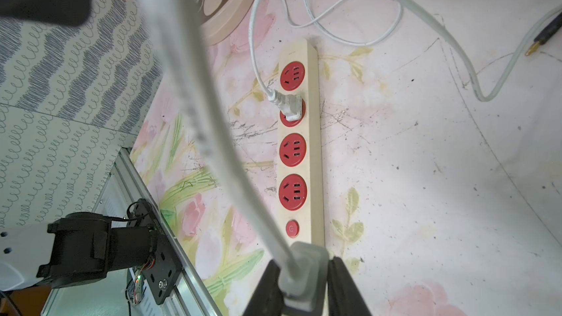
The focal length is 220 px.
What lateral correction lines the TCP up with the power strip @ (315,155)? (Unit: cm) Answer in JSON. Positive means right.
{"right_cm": 1.3}
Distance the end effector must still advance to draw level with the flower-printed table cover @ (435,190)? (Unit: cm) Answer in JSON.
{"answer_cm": 10.1}
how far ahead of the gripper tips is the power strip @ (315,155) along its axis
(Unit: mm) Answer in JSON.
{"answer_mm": 161}
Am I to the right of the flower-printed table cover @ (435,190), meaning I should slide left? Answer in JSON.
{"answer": false}
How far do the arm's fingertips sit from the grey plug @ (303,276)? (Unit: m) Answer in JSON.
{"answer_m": 0.020}
